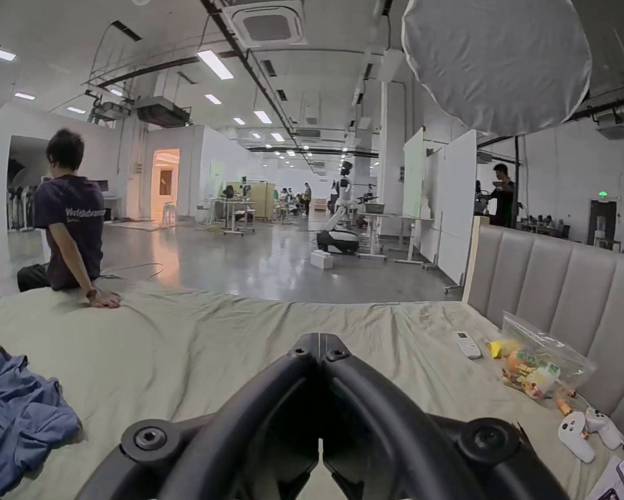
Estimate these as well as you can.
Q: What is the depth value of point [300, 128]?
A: 712.9 cm
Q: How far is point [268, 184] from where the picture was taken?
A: 682.0 cm
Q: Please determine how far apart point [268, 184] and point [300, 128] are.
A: 215.3 cm
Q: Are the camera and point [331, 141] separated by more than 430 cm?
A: yes
